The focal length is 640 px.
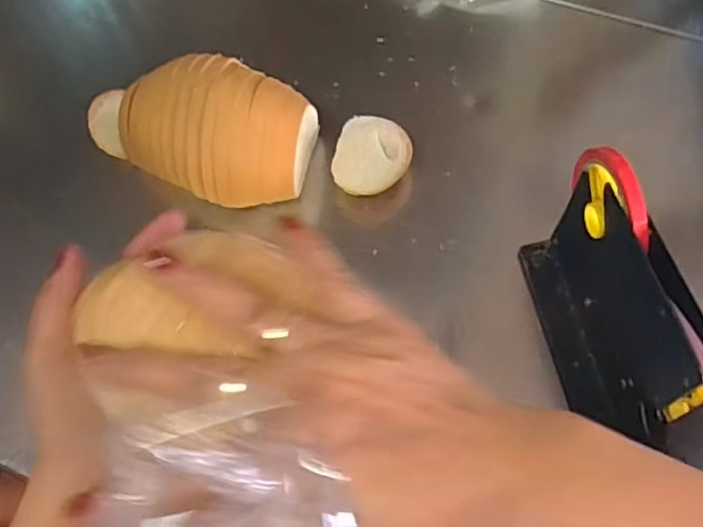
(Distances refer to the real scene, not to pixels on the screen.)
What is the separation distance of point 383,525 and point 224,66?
1.457 feet

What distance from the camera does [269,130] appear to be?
20.14 inches

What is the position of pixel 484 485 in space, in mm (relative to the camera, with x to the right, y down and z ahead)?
(40, 67, 192)

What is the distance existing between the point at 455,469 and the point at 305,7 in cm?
57.7

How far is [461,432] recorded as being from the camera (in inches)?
8.05

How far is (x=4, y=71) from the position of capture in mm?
1122

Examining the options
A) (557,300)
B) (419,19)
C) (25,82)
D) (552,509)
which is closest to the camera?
(552,509)

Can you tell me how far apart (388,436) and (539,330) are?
0.336 metres

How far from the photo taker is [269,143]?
1.682 feet

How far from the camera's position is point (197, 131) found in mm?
518

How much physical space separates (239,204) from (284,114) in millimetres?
87

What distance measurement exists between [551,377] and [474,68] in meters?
0.314

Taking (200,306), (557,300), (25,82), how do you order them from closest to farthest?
(200,306)
(557,300)
(25,82)

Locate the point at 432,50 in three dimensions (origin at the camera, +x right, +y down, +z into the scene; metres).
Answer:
(0.081, -0.212, 0.635)

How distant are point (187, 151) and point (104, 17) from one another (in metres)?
0.939

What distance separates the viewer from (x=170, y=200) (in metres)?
0.600

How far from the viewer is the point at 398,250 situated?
1.797 ft

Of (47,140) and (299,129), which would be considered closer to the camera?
(299,129)

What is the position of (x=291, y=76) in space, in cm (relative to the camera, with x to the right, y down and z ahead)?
(-5.8, -18.0, 62.0)

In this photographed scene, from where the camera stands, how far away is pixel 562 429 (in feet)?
0.676

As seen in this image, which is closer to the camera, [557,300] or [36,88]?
[557,300]

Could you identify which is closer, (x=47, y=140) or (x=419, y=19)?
(x=419, y=19)

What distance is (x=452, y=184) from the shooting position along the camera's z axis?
0.568m
